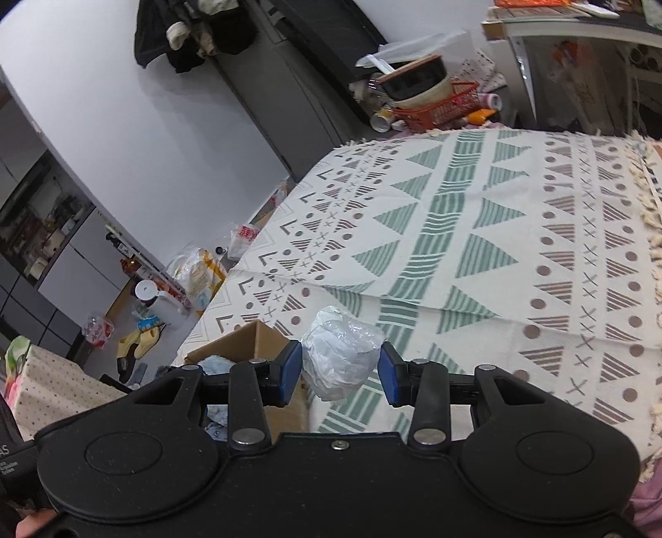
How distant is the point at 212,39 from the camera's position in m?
0.914

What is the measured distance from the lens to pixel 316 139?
4.558 ft

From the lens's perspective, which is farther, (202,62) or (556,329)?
(202,62)

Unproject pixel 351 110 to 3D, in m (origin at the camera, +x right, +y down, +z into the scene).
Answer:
(0.031, -0.439, 0.757)

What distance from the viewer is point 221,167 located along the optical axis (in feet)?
4.537

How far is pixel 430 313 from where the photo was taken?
0.322 meters

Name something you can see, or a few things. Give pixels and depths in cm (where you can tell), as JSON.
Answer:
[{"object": "crumpled white plastic wad", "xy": [339, 358], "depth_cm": 12.6}, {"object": "box", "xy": [248, 339]}]

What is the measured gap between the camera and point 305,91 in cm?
116.8

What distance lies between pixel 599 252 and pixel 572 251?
0.118 feet

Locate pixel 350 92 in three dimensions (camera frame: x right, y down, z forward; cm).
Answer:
(2.8, -48.0, 72.3)

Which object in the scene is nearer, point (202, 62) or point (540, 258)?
point (540, 258)

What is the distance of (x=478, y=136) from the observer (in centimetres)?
49.2

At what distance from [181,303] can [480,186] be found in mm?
1396

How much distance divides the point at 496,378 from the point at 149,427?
9.3 cm

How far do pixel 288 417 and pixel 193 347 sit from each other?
0.313 m

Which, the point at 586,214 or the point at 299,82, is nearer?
the point at 586,214

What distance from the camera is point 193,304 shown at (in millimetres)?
1232

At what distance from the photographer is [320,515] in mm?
37
